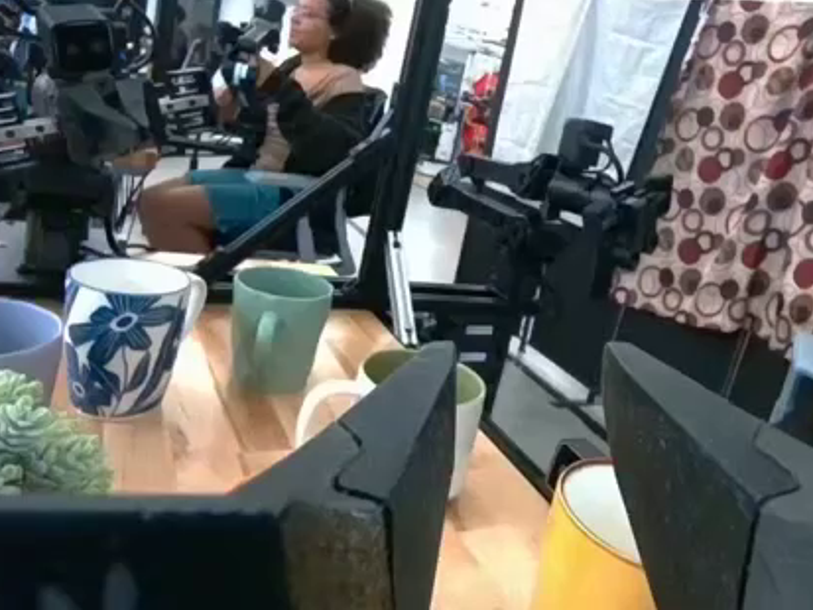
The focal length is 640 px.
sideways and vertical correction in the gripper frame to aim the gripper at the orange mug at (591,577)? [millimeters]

Right: 41 mm, down: 185 mm

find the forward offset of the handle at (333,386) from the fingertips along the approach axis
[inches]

11.7 in

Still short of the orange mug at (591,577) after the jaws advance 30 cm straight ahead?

No

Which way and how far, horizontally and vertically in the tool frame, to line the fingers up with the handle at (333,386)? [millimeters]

Left: 116 mm, down: 183 mm

